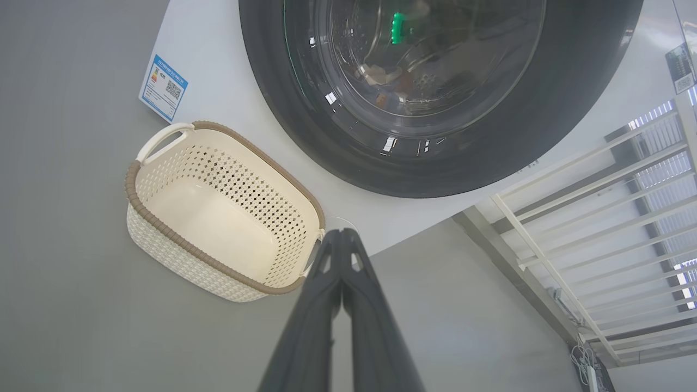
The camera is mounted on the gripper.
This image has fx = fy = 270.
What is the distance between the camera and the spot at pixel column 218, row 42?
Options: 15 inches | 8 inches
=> 15 inches
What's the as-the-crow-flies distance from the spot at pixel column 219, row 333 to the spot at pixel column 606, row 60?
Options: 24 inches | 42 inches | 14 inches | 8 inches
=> 24 inches
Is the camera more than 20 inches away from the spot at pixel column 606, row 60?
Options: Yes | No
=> No
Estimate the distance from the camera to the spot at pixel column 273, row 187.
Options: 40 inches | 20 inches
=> 20 inches
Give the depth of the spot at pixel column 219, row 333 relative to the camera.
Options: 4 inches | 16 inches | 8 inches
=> 16 inches
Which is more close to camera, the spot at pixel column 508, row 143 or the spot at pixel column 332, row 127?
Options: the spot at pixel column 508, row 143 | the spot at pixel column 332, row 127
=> the spot at pixel column 508, row 143
